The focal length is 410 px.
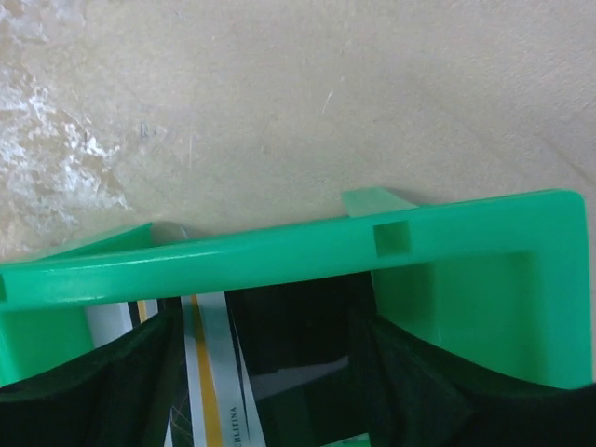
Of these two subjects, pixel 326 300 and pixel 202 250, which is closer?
pixel 202 250

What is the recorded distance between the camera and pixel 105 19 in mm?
152

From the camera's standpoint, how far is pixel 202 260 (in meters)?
0.082

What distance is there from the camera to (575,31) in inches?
5.71

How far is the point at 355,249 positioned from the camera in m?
0.080

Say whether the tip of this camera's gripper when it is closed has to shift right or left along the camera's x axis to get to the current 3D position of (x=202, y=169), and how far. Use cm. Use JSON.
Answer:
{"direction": "left", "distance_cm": 2.6}

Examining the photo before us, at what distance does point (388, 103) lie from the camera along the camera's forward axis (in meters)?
0.152

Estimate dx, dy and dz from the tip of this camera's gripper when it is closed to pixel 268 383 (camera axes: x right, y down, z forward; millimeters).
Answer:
(0, 25, 11)

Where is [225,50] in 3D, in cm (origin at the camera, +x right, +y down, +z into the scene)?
(-2.8, -6.5, 15.2)

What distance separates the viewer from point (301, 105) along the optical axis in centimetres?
15.3

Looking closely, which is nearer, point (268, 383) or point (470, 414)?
point (470, 414)

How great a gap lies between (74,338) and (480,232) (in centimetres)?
15.0

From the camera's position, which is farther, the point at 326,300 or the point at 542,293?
the point at 326,300

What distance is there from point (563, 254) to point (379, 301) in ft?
0.275

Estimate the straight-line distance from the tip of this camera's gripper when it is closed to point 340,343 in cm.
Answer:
3.1

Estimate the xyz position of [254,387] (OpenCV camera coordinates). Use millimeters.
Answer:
(-17, 64, 156)

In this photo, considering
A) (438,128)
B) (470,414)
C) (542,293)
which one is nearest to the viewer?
(470,414)

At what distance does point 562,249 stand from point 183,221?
0.420ft

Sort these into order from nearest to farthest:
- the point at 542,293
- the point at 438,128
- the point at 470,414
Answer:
the point at 470,414 < the point at 542,293 < the point at 438,128

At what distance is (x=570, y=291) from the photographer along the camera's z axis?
0.265 ft

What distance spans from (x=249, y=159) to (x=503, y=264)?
97mm

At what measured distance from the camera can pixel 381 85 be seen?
0.495ft

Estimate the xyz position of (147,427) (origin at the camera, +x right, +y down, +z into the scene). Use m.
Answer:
(-0.039, 0.053, 0.100)

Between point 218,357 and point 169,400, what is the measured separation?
32 mm

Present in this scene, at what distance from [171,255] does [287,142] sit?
0.086 m

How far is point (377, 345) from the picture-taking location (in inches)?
4.36

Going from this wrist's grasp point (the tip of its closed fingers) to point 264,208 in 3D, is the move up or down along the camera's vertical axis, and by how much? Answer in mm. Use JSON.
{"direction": "up", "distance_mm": 44}
